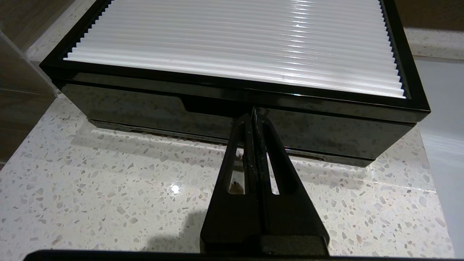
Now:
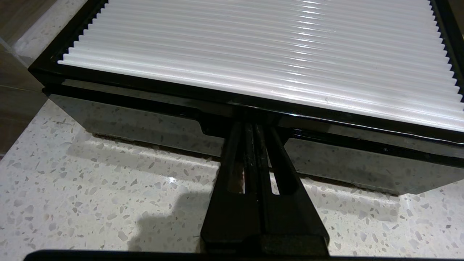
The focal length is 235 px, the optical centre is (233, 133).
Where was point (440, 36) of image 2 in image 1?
[385, 25]
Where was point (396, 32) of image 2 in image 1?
[347, 23]
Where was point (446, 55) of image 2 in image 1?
[388, 40]
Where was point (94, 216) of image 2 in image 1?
[96, 195]
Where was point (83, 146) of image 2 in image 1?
[86, 137]
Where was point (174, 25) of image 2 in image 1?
[160, 26]
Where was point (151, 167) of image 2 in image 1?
[145, 152]
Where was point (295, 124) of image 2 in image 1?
[259, 99]
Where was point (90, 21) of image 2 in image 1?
[90, 27]
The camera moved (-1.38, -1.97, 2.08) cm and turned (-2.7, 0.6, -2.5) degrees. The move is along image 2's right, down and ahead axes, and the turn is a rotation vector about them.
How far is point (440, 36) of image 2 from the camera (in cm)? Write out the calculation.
Same point in image 1: (385, 25)
Lens distortion: small
Corrected for the turn = (385, 25) rotated by (2.7, -0.6, 2.5) degrees = (390, 19)
Parallax in x = 390 - 440 = -50 px
Pixels from centre = 390 - 233 = 157 px
Depth = (focal length * move right - pixels from centre * move ahead) / parallax = (235 * (-1.38) - 157 * 2.08) / (-50) = (-324.3 - 326.56) / (-50) = -650.86 / (-50) = 13.0 cm
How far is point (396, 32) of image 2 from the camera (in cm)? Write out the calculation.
Same point in image 1: (347, 23)
Lens distortion: small
Corrected for the turn = (347, 23) rotated by (2.7, -0.6, 2.5) degrees = (352, 15)
Parallax in x = 352 - 396 = -44 px
Pixels from centre = 352 - 233 = 119 px
Depth = (focal length * move right - pixels from centre * move ahead) / parallax = (235 * (-1.38) - 119 * 2.08) / (-44) = (-324.3 - 247.52) / (-44) = -571.82 / (-44) = 13.0 cm
